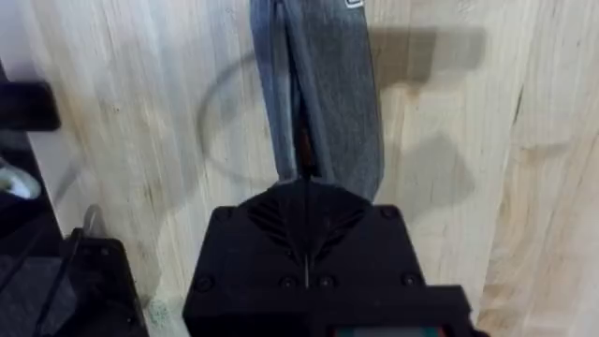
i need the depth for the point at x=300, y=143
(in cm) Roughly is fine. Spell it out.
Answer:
Twenty-one centimetres.
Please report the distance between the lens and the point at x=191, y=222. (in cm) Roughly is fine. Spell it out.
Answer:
Thirty-five centimetres.
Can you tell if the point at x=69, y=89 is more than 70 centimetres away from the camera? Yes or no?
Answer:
No.
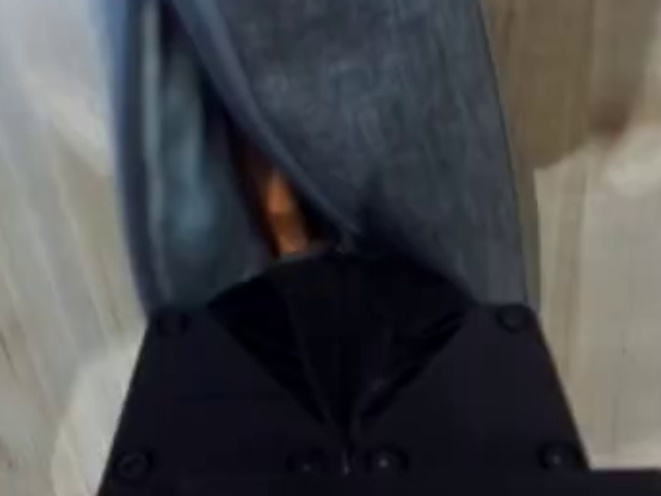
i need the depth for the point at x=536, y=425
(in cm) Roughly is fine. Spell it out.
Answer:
Thirteen centimetres.
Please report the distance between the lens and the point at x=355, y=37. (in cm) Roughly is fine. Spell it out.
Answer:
Seventeen centimetres.
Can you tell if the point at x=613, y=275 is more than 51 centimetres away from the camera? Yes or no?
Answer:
No.
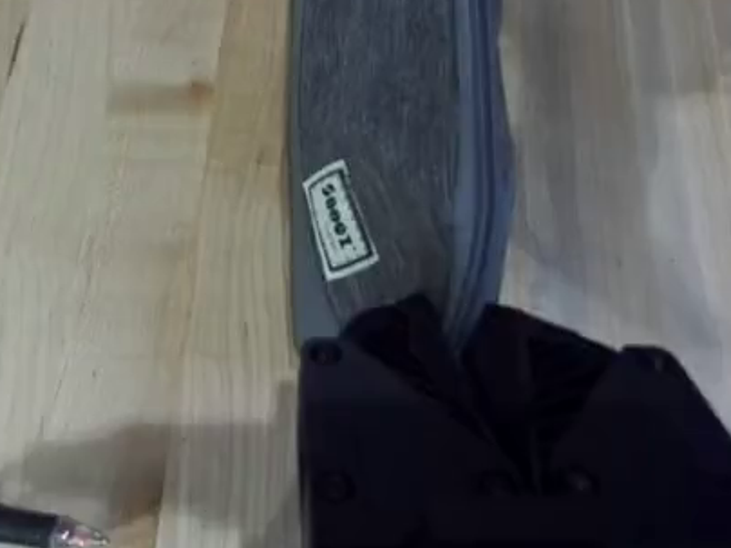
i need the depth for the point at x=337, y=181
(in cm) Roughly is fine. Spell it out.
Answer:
Twenty-two centimetres.
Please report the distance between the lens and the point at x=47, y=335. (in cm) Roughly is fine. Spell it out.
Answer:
Twenty-four centimetres.
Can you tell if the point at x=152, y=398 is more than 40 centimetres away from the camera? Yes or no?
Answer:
No.
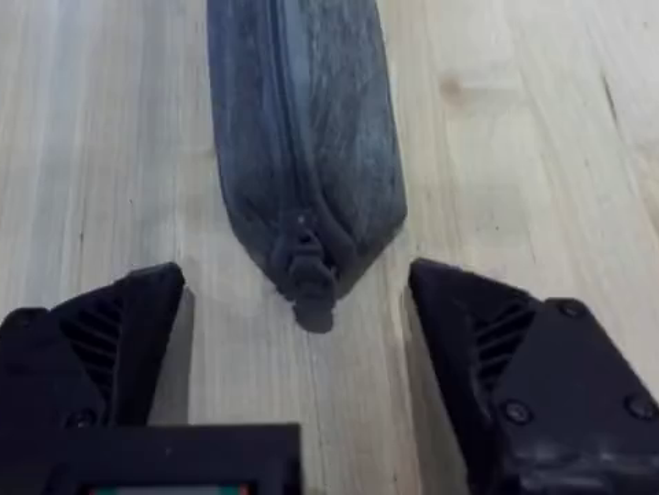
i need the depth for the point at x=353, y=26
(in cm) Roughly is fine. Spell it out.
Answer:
Twenty centimetres.
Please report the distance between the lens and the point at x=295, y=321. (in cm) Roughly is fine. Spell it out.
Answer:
Twenty-two centimetres.
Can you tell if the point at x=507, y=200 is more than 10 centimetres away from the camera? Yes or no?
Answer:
Yes.
